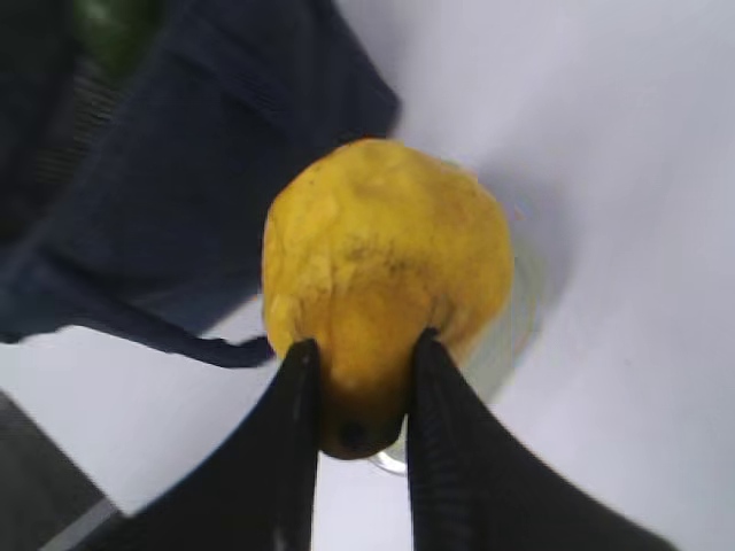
### Which sits closer to the camera, the lumpy yellow pear at (x=385, y=270) or the dark navy fabric bag at (x=172, y=172), in this frame?
the lumpy yellow pear

### From this vantage point, how far off is point (x=54, y=219)? Answer in millimetres. Spell it out.
one hundred ninety-nine millimetres

### closer to camera: point (x=233, y=226) or point (x=123, y=487)?
point (x=233, y=226)

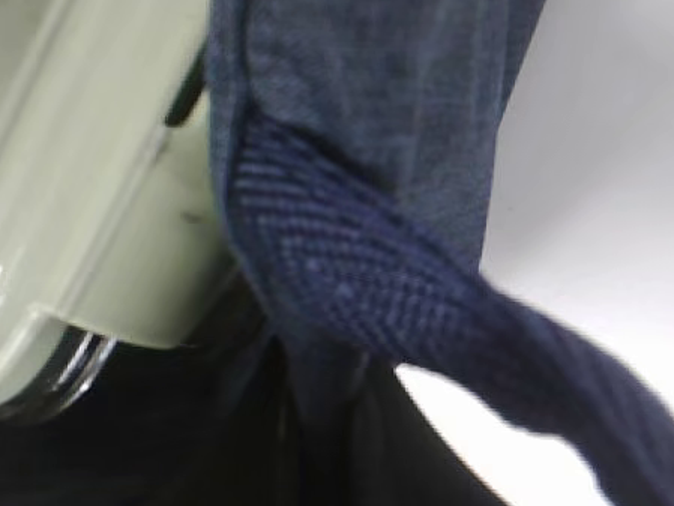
### Which sits closer to the camera, point (x=252, y=401) or point (x=602, y=257), in this frame?
point (x=252, y=401)

### From this vantage point, how far off is point (x=418, y=434)? Answer in millimetres. Spell it out.
eighty-seven millimetres

### closer to camera: point (x=496, y=242) or point (x=380, y=430)?
point (x=380, y=430)

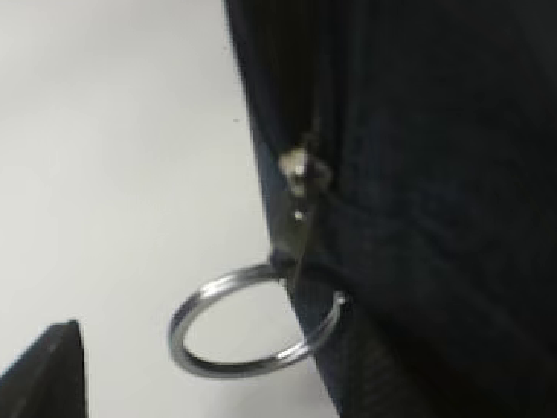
### Which sits closer to the camera, point (x=231, y=337) or point (x=185, y=54), in this frame?
point (x=231, y=337)

### From this vantage point, how far off is point (x=92, y=362)? Answer in millimetres. Spell it out.
one hundred ninety-four millimetres

### closer to camera: point (x=16, y=276) or point (x=38, y=12)?
point (x=16, y=276)

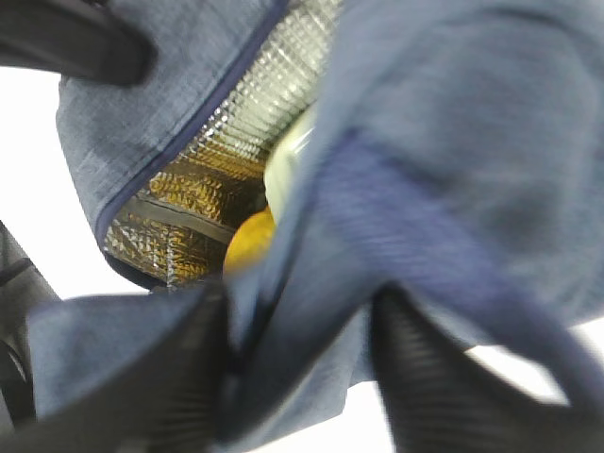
### From this vantage point, how far off is point (x=129, y=426)? Answer in millimetres. Spell it out.
sixty millimetres

### closer to camera: point (x=91, y=416) or point (x=351, y=430)?
point (x=91, y=416)

